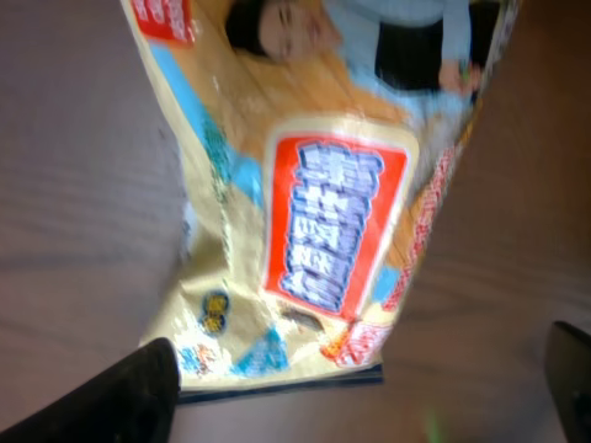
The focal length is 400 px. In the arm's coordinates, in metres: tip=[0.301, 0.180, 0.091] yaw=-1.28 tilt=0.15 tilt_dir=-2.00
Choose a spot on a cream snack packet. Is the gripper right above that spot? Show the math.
Cream snack packet: pixel (320, 91)
Where the gripper would land: (333, 229)
Offset right in the image ≈ -0.003 m
Offset up in the image ≈ 0.052 m
Image right, in the arm's axes = (cos(yaw), sin(yaw)) = (cos(-1.28), sin(-1.28)) = (0.287, -0.958)
Image up, in the arm's axes = (-sin(yaw), cos(yaw)) = (0.958, 0.287)
Move = offset right · image right + offset up · image up = -0.003 · (0.287, -0.958) + 0.052 · (0.958, 0.287) = (0.049, 0.018) m
New position = tip + move = (0.301, 0.180) + (0.049, 0.018) = (0.350, 0.198) m
Length of the move = √(0.049² + 0.018²) = 0.052 m
Lined up (within 0.02 m)? 0.052 ≥ 0.02, so no
